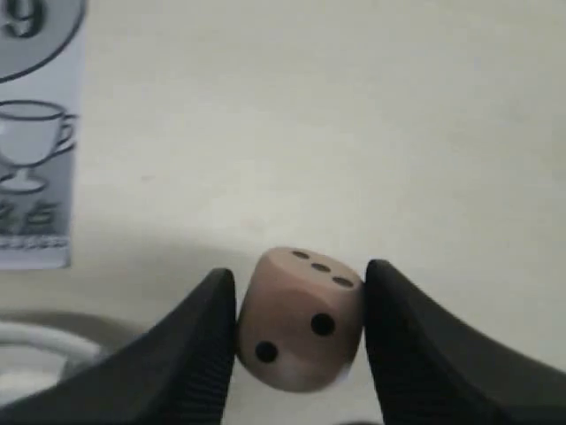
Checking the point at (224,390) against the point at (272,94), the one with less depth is the point at (224,390).
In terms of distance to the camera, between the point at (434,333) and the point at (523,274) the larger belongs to the point at (523,274).
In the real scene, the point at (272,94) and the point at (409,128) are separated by 8.4 cm, point to point.
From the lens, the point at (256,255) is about 23.3 cm away.
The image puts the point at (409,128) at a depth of 25.9 cm.
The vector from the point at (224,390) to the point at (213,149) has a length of 15.0 cm.
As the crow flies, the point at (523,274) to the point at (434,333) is 22.9 cm.
